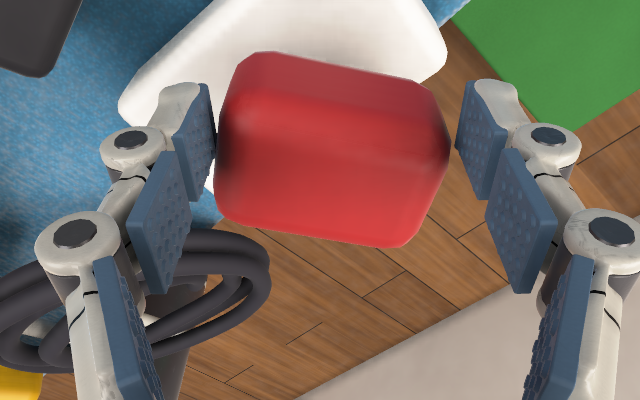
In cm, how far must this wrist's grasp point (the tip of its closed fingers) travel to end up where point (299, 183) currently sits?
1.7

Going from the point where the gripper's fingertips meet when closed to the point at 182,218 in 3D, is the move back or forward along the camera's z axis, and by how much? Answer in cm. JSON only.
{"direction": "back", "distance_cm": 1.8}

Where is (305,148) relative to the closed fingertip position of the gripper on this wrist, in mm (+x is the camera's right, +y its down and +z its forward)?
(-9, 3, -3)

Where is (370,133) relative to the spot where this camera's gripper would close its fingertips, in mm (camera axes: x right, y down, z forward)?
(9, -1, -3)

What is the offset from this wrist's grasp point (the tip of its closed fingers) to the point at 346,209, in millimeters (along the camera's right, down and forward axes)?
(3, 20, 10)

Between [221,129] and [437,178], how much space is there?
0.06 meters

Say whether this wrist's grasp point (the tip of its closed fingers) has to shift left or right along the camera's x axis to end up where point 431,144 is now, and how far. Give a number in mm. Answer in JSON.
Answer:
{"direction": "right", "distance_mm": 27}

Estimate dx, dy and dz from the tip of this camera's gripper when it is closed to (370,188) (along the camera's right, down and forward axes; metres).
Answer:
(0.010, 0.014, 0.005)

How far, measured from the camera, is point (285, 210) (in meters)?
0.15

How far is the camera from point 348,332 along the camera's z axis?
1674 mm

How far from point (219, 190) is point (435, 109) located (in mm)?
70

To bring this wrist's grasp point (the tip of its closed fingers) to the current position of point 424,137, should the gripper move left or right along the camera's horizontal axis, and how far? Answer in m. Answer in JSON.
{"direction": "right", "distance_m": 0.025}

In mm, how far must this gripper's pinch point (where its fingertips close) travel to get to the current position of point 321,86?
17

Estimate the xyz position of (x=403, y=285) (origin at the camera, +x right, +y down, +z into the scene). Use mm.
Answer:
(255, 262, 1515)

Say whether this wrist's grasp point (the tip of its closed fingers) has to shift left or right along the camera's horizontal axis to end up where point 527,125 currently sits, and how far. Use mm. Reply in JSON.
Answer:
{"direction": "right", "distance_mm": 46}

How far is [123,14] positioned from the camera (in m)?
0.23

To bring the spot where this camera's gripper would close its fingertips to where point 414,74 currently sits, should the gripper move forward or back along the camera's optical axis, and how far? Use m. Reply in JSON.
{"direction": "forward", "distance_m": 0.061}

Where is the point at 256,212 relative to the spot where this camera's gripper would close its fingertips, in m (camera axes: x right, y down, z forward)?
(-0.024, 0.021, 0.012)

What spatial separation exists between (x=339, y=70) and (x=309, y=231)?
0.168 ft

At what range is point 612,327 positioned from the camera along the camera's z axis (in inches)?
3.31
